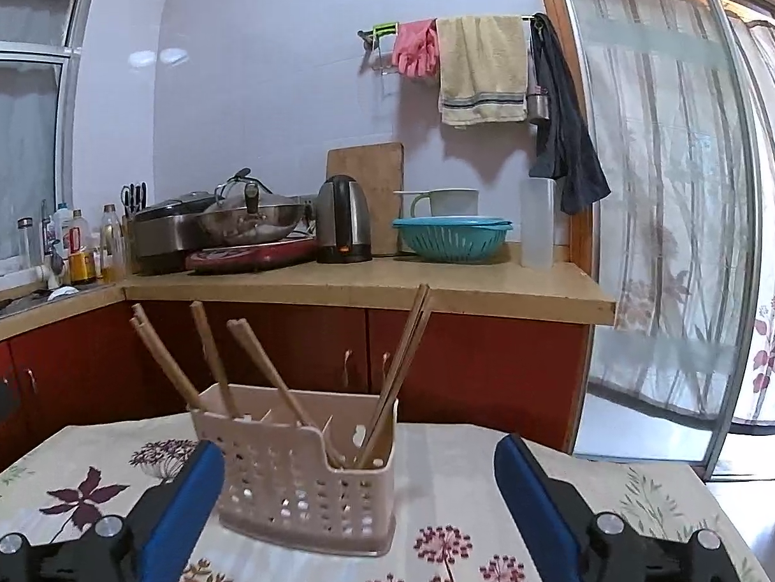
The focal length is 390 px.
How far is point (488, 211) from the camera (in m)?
1.041
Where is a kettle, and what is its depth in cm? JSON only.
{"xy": [341, 208], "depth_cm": 92.4}
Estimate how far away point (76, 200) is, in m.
1.191
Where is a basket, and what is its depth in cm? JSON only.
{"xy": [440, 237], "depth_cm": 86.5}
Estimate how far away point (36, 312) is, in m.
0.685
